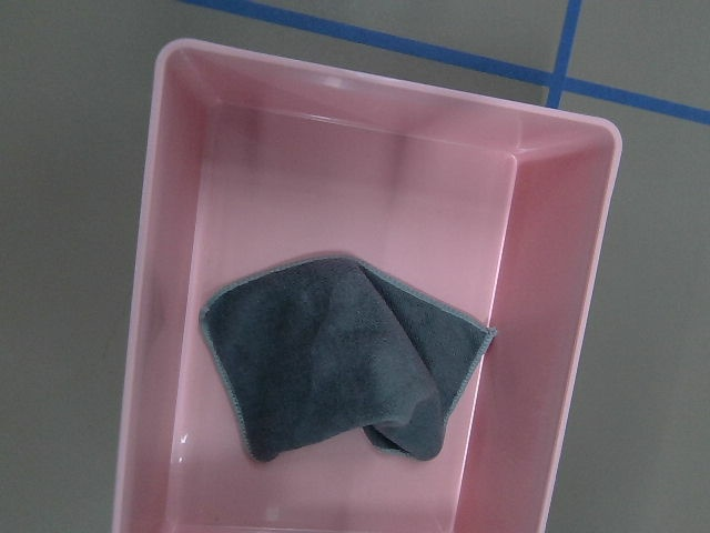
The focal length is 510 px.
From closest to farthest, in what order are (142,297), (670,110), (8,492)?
(142,297)
(8,492)
(670,110)

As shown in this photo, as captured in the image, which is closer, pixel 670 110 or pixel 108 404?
pixel 108 404

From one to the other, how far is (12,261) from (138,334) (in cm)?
14.8

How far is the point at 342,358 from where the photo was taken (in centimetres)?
34.4

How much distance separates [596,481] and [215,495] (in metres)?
0.310

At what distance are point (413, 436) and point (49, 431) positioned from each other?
0.841 feet

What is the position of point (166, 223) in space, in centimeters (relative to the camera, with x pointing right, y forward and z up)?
(-10.4, 28.2, 2.3)

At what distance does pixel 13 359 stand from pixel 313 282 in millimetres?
210

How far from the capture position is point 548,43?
0.374 meters

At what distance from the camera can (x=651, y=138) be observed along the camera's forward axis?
1.301 ft

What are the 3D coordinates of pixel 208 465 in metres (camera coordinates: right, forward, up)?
(-0.109, 0.378, -0.148)

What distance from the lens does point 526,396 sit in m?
0.343

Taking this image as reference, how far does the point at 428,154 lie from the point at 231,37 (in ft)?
0.512

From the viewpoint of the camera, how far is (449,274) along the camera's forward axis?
1.267 ft

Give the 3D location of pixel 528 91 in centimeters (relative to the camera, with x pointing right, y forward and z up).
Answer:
(12.6, 37.7, 12.7)

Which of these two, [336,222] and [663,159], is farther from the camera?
[663,159]

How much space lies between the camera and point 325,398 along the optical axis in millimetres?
353

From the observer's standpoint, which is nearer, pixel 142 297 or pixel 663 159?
pixel 142 297

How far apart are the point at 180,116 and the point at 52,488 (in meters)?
0.281

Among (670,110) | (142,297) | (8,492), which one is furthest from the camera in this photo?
(670,110)

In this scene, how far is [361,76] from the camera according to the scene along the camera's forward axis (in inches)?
10.27

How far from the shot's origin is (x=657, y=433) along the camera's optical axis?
1.422ft

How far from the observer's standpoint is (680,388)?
1.413 ft
